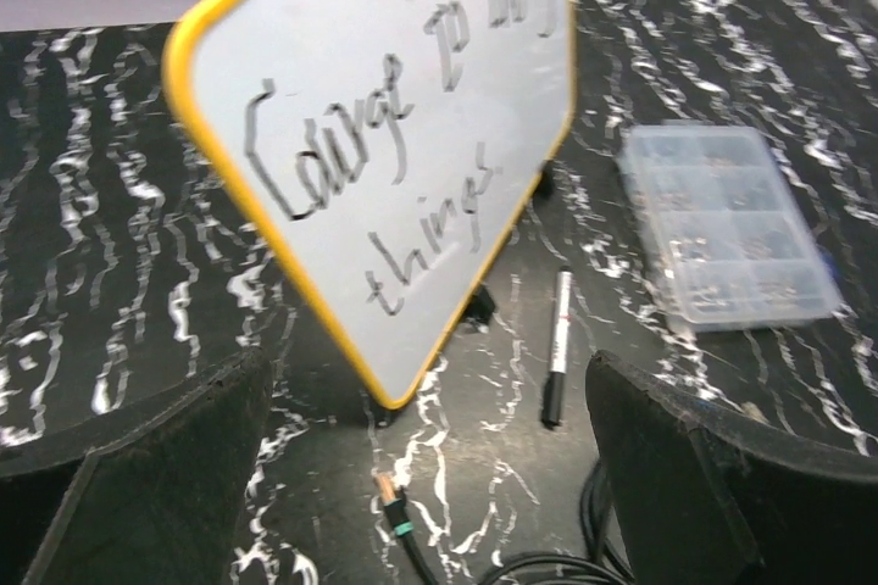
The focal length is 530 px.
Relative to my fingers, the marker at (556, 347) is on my right.
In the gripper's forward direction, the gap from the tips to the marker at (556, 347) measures 0.161 m.
